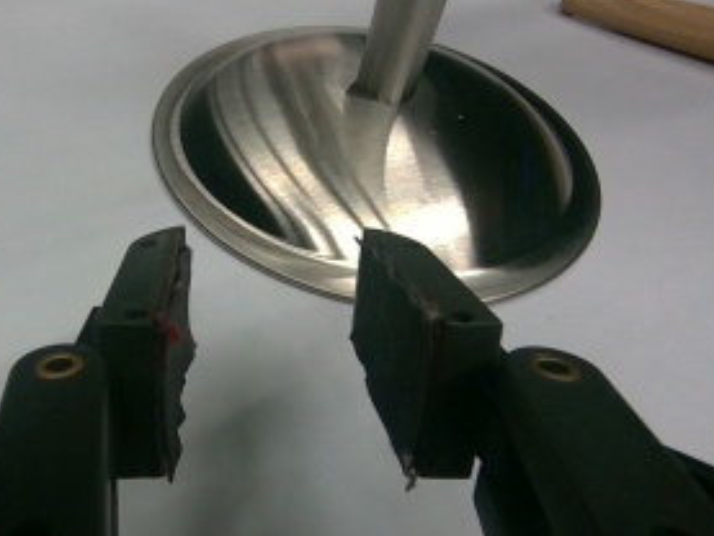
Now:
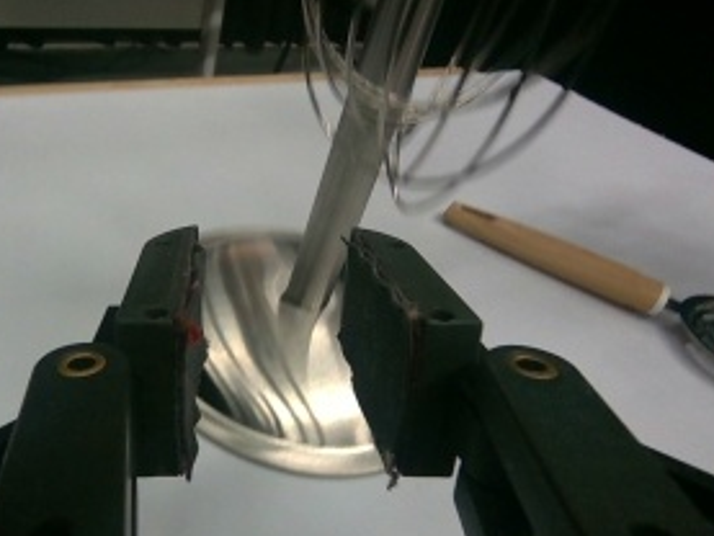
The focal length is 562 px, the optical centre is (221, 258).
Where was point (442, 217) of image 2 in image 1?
[559, 6]
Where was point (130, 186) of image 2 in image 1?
out of view
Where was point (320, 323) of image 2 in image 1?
[400, 123]
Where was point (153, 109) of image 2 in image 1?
out of view
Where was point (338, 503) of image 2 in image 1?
hidden
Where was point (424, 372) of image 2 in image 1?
on the gripper
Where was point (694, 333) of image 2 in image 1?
out of view
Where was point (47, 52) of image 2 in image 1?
out of view
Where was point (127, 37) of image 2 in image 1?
out of view
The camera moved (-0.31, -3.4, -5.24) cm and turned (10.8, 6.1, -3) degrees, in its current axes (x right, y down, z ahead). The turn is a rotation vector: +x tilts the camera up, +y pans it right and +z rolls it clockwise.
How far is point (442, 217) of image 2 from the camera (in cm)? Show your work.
Same point in image 1: (559, 6)
Lens distortion: small
Without the rotation = (559, 6) rotated by (-10.8, -6.1, 3) degrees = (474, 149)
Disparity in y = 149 − 217 = -68 px
Pixels from centre = 149 − 258 = -109 px
Depth = (focal length × move down − pixels from centre × move ahead) ÷ disparity = (562 × (-3.4) − (-109) × (-5.24)) ÷ (-68) = (-1910.8 − 571.16) ÷ (-68) = -2481.96 ÷ (-68) = 36.5 cm
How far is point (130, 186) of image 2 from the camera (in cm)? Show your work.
Same point in image 1: out of view, so can't triangulate
Estimated depth ≈ 32.4 cm
